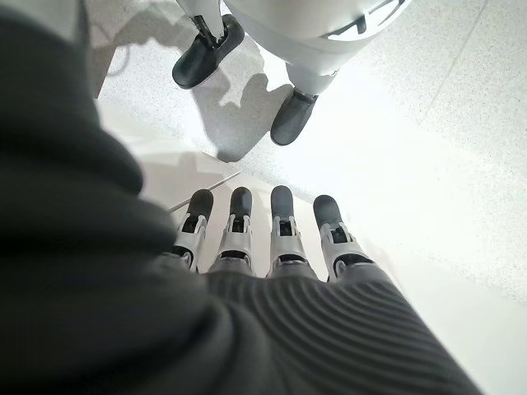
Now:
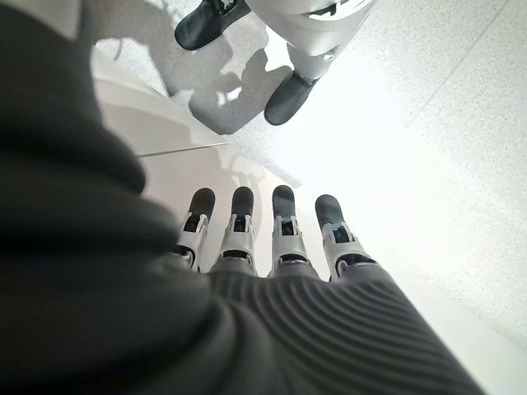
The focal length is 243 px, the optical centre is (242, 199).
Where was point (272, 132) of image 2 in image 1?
[281, 153]
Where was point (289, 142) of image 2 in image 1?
[300, 160]
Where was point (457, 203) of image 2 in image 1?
[488, 194]
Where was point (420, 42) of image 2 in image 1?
[415, 41]
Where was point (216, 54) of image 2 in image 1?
[215, 88]
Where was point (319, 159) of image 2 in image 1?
[334, 171]
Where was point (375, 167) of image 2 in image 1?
[393, 170]
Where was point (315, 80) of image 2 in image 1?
[317, 95]
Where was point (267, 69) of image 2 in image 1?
[267, 92]
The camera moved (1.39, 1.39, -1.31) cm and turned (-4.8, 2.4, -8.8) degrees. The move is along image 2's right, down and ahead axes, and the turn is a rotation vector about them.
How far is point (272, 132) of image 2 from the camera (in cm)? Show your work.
Match in image 1: (281, 153)
Lens distortion: small
Without the rotation = (281, 153) rotated by (4.8, -2.4, 8.8) degrees = (279, 138)
Shift in x = 279 − 272 = 7 px, too small to triangulate
Estimated depth ≈ 51.9 cm
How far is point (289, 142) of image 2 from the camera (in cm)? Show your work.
Match in image 1: (300, 160)
Lens distortion: small
Without the rotation = (300, 160) rotated by (4.8, -2.4, 8.8) degrees = (297, 148)
Shift in x = 297 − 289 = 8 px, too small to triangulate
Estimated depth ≈ 51.9 cm
